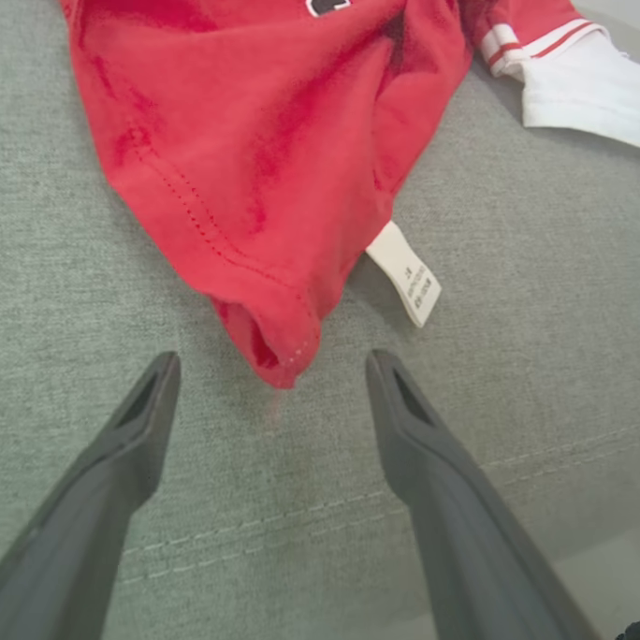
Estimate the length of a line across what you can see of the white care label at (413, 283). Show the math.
Real size ~ 3.4 cm
Edge pixels: (379, 233), (432, 311)
Apparent size = sqrt((432 - 379)**2 + (311 - 233)**2) = 94 px
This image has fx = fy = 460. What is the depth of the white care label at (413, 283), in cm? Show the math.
Distance from the camera = focal length * real size / apparent size = 460 * 3.4 / 94 = 16.6 cm
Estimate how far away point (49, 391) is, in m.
0.119
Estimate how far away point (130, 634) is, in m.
0.117
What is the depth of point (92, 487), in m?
0.073
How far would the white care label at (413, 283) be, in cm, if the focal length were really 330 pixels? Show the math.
Distance from the camera = focal length * real size / apparent size = 330 * 3.4 / 94 = 11.9 cm
